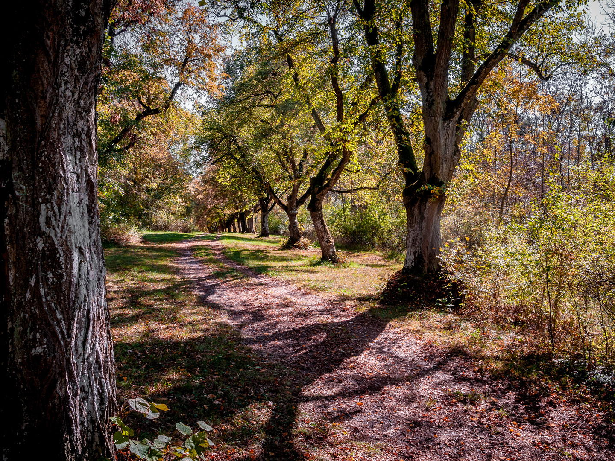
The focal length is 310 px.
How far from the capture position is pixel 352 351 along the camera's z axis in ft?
18.1

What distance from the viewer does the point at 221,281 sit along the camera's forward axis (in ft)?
34.8

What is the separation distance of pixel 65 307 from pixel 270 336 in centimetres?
423

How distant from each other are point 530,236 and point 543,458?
3968mm

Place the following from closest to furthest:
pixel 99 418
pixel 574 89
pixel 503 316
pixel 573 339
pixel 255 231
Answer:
pixel 99 418 → pixel 573 339 → pixel 503 316 → pixel 574 89 → pixel 255 231

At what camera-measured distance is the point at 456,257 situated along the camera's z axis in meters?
7.52

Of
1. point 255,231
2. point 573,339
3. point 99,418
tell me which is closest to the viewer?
point 99,418

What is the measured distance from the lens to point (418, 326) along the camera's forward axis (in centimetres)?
659

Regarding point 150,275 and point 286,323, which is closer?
point 286,323

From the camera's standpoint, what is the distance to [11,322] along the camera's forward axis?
2.05 metres

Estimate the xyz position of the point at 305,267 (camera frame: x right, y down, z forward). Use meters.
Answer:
(-0.07, 1.63, 13.50)

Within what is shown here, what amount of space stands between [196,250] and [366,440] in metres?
17.1

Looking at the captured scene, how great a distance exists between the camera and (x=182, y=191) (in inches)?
877

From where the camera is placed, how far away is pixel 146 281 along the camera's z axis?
9.60 meters

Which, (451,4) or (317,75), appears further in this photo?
(317,75)

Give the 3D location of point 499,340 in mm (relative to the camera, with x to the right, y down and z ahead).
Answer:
(3552, 2036, 5632)

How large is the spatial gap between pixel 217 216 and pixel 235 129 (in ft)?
72.9

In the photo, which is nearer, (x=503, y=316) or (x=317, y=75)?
(x=503, y=316)

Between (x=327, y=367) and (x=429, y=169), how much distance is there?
5573 millimetres

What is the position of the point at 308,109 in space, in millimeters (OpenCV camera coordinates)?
(37, -4845, 12338)

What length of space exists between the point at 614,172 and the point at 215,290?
9.31m

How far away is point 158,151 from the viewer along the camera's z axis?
16.9 m

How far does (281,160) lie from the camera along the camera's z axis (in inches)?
741
